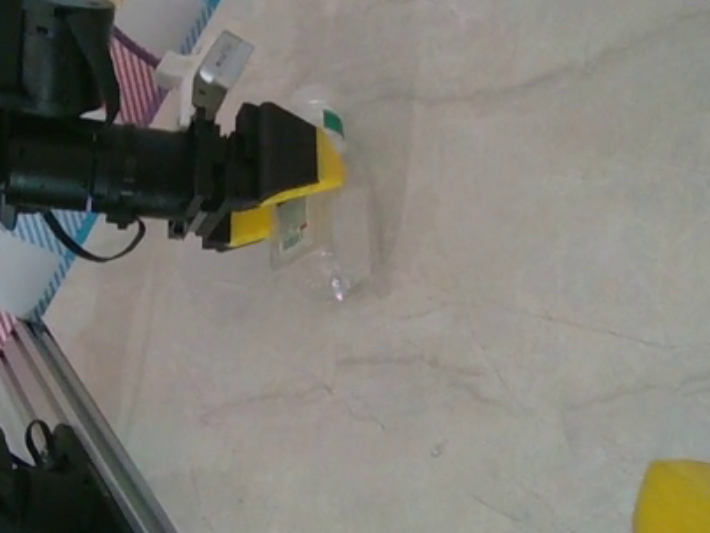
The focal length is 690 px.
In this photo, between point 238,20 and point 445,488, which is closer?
point 445,488

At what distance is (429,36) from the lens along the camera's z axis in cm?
50.8

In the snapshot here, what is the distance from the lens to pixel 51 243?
777mm

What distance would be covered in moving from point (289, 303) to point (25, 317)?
451mm

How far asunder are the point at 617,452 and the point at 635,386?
31mm

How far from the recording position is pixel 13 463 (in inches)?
20.04

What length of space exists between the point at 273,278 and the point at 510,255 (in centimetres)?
19.2

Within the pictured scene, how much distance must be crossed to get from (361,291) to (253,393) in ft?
0.36

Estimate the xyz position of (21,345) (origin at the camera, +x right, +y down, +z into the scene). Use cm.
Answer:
(-37.9, 9.1, 75.2)

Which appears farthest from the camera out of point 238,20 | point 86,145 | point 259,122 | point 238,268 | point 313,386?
point 238,20

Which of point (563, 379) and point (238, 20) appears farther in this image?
point (238, 20)

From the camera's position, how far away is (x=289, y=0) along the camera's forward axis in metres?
0.65

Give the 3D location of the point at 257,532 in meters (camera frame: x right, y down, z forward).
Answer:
(-0.063, 0.169, 0.441)

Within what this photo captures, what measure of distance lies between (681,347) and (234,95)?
465mm

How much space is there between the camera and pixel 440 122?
0.47 metres

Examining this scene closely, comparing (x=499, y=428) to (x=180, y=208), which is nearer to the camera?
(x=499, y=428)

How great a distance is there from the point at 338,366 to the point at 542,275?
14.2cm

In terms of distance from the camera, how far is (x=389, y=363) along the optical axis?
42.5 cm

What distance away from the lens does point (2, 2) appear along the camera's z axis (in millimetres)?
324

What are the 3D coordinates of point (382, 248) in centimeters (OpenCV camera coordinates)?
(1.7, -1.2, 46.2)

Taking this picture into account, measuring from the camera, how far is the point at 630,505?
1.039 ft

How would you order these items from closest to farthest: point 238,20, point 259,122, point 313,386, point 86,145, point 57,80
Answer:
point 57,80 < point 86,145 < point 259,122 < point 313,386 < point 238,20

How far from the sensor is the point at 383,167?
0.49 m
